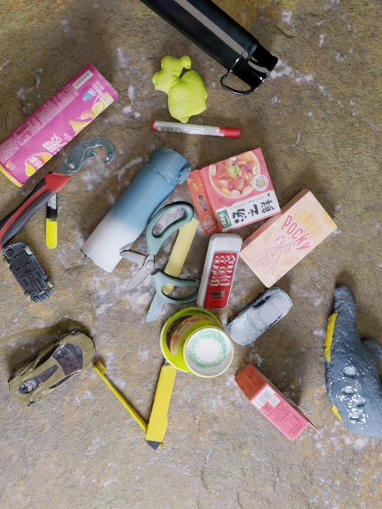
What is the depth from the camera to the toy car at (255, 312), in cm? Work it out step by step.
Opposite edges: (231, 339), (287, 293)
True size parallel to the image plane ≈ 12.2 cm
Apparent size = √((287 − 231)² + (339 − 293)²) = 72 px
Focal length ≈ 650 px
Distance = focal length × true size ÷ apparent size = 650 × 12.2 ÷ 72 = 110.1 cm
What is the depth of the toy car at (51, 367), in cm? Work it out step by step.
Opposite edges: (11, 395), (91, 338)
True size parallel to the image plane ≈ 16.3 cm
Apparent size = √((91 − 11)² + (395 − 338)²) = 98 px
Distance = focal length × true size ÷ apparent size = 650 × 16.3 ÷ 98 = 108.1 cm
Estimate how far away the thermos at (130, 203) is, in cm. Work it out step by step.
Opposite edges: (179, 153), (92, 262)
True size parallel to the image plane ≈ 22.2 cm
Apparent size = √((179 − 92)² + (262 − 153)²) = 139 px
Distance = focal length × true size ÷ apparent size = 650 × 22.2 ÷ 139 = 103.8 cm
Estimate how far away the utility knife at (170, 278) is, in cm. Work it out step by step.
Opposite edges: (161, 210), (158, 317)
True size parallel to the image plane ≈ 17.8 cm
Apparent size = √((161 − 158)² + (317 − 210)²) = 107 px
Distance = focal length × true size ÷ apparent size = 650 × 17.8 ÷ 107 = 108.1 cm
